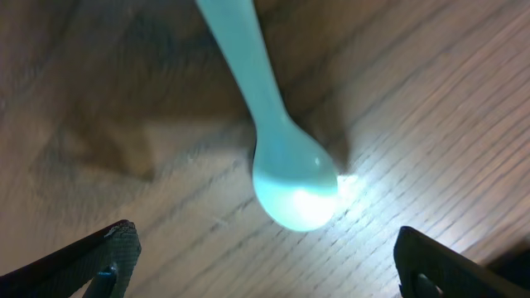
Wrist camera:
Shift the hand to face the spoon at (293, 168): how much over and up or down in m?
right: 0.012 and up: 0.020
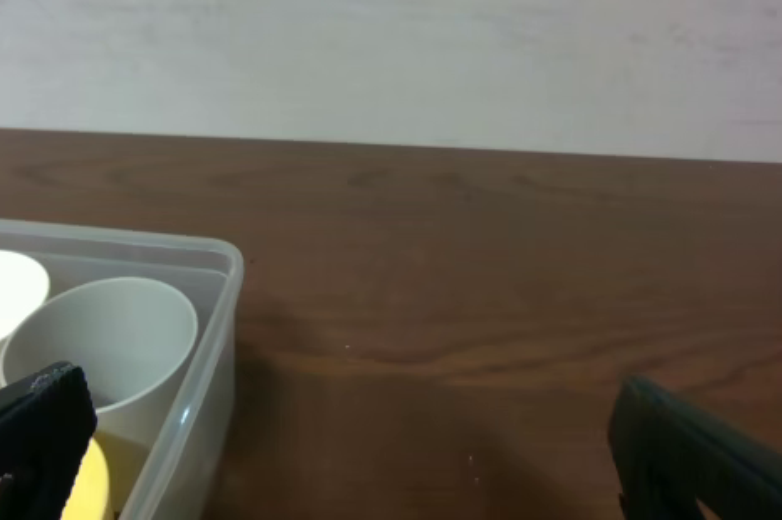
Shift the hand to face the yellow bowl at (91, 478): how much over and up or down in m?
left: 0.080 and down: 0.076
